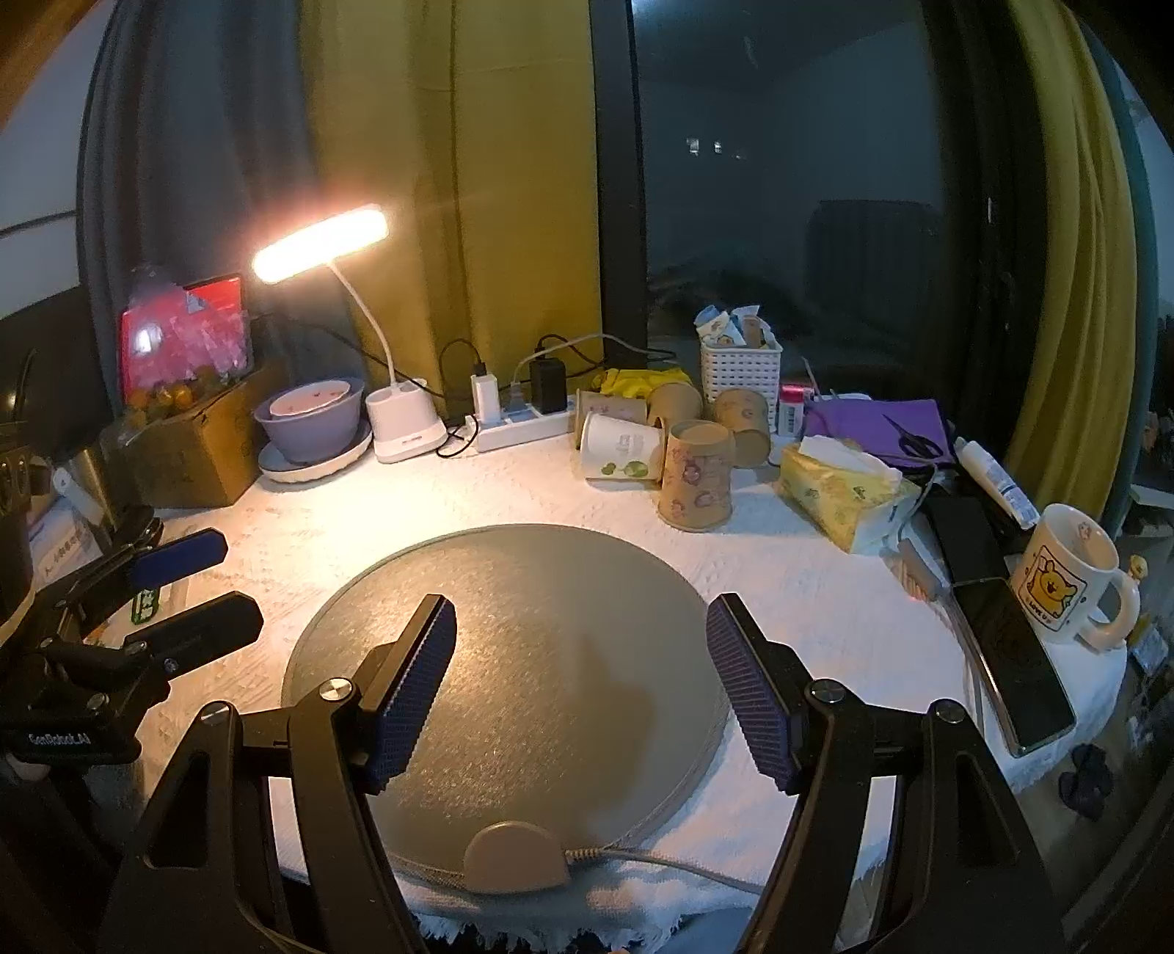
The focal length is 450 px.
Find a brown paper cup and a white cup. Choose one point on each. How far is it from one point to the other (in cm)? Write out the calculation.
Brown paper cup: at (695, 492), depth ~ 38.6 cm
White cup: at (617, 448), depth ~ 45.2 cm
Difference in the image plane ~ 7.6 cm
Depth difference = 45.2 - 38.6 = 6.6 cm
Straight-line distance = sqrt(difference in the image plane**2 + depth difference**2) = sqrt(7.6**2 + 6.6**2) = 10.1 cm
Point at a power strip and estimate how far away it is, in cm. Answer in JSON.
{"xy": [523, 425], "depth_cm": 57.8}
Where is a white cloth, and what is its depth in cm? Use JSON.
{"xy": [850, 621], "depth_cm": 28.4}
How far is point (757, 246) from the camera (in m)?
0.63
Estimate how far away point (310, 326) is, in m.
0.56
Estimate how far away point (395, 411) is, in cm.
57.1
